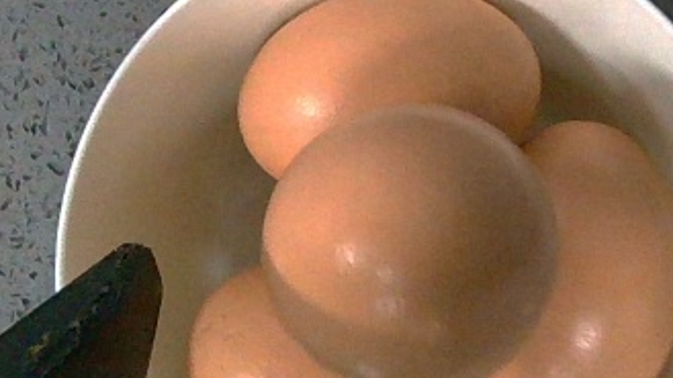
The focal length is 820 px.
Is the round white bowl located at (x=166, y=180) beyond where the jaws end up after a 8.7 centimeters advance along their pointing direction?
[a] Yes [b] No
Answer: b
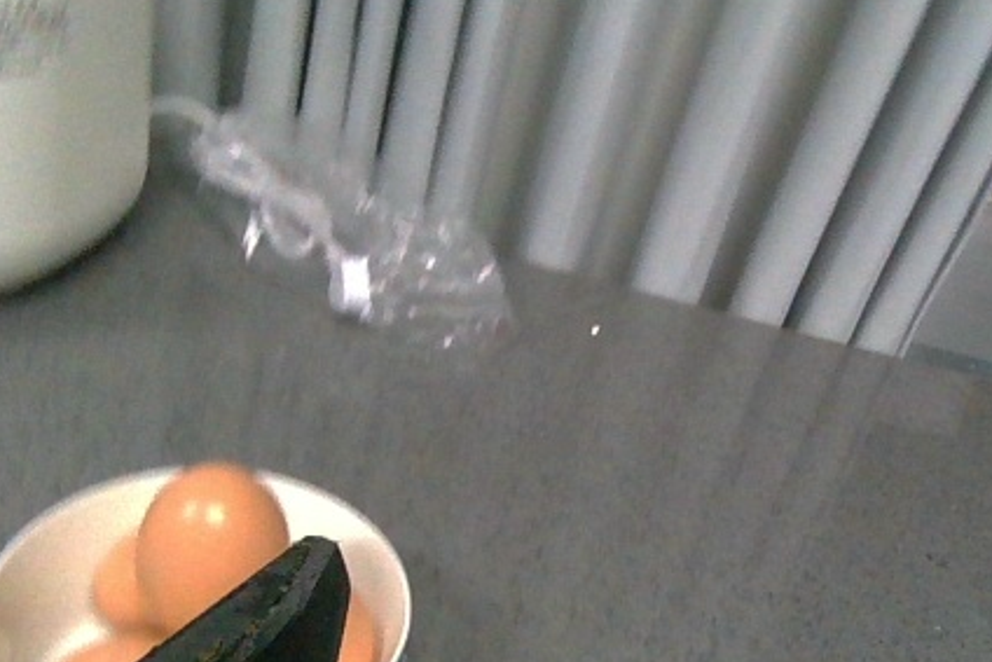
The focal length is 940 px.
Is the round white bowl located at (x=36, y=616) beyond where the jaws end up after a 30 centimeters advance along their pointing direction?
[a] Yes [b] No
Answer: b
